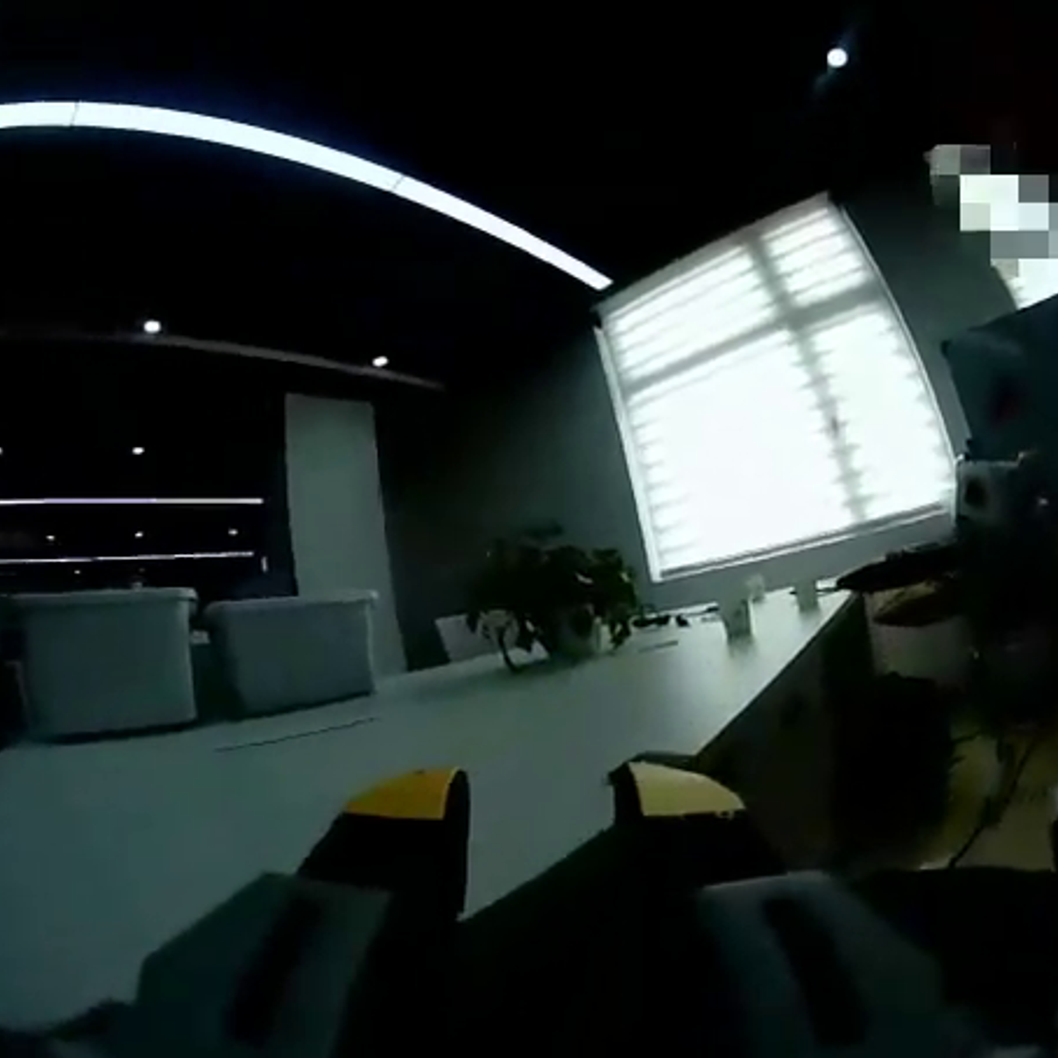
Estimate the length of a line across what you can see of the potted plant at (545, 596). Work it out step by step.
Actual size ≈ 41.1 cm
Edges: (470, 608), (633, 583)
Size in pixels = √((633 - 470)² + (608 - 583)²) = 165 px
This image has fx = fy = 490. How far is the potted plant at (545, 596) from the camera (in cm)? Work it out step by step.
Distance = focal length · actual size / size in pixels = 490 · 41.1 / 165 = 122.1 cm
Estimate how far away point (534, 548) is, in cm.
122.4
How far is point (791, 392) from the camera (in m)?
2.19
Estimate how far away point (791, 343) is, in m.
2.17
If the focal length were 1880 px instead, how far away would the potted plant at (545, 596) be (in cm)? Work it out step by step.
Distance = focal length · actual size / size in pixels = 1880 · 41.1 / 165 = 468.3 cm
